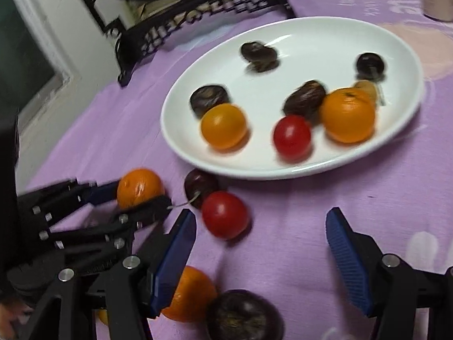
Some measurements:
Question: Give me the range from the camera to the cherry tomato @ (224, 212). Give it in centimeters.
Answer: 14.8 centimeters.

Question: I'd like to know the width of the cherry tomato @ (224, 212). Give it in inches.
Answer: 1.1 inches.

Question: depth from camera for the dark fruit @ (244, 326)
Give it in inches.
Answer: 4.0 inches.

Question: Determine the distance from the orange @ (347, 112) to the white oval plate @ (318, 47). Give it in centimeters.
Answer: 16.3 centimeters.

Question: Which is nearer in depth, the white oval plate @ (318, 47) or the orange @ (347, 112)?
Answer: The orange.

